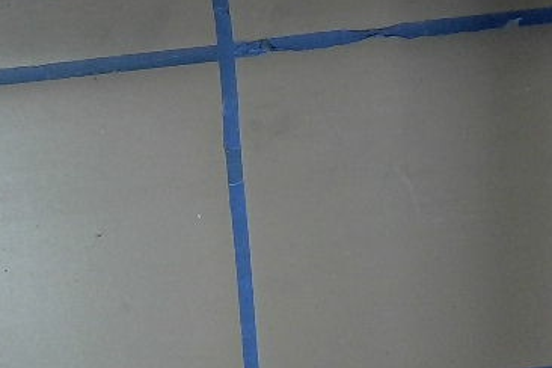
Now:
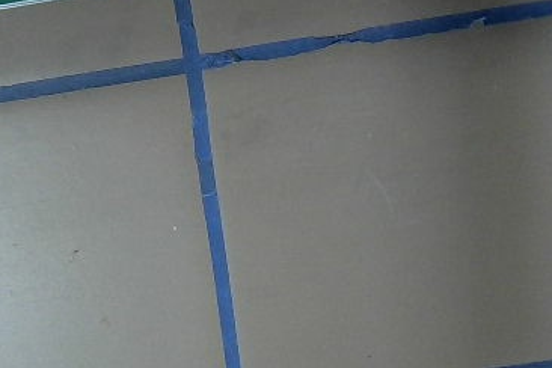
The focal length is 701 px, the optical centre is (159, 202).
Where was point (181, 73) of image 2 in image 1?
[214, 60]
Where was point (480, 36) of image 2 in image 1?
[514, 37]
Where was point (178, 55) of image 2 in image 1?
[212, 41]
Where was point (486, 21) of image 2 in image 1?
[521, 22]
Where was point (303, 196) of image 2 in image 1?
[330, 190]
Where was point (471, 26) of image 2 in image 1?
[506, 26]
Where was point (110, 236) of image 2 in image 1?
[134, 221]
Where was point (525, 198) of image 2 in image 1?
[551, 201]
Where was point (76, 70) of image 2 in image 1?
[108, 52]
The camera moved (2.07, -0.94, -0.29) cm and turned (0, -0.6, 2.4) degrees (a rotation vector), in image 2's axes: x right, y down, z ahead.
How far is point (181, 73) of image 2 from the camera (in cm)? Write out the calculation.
Match in image 1: (214, 60)
Lens distortion: small
Corrected for the turn = (214, 60) rotated by (0, 0.6, -2.4) degrees = (215, 58)
Parallax in x = 215 - 181 = 34 px
Pixels from centre = 215 - 159 = 56 px
Depth = (focal length * move right - pixels from centre * move ahead) / parallax = (701 * 2.07 - 56 * (-0.29)) / 34 = (1451.07 - (-16.24)) / 34 = 1467.31 / 34 = 43.2 cm
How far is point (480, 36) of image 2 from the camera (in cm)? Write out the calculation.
Match in image 1: (514, 37)
Lens distortion: small
Corrected for the turn = (514, 37) rotated by (0, 0.6, -2.4) degrees = (516, 21)
Parallax in x = 516 - 480 = 36 px
Pixels from centre = 516 - 159 = 357 px
Depth = (focal length * move right - pixels from centre * move ahead) / parallax = (701 * 2.07 - 357 * (-0.29)) / 36 = (1451.07 - (-103.53)) / 36 = 1554.6 / 36 = 43.2 cm
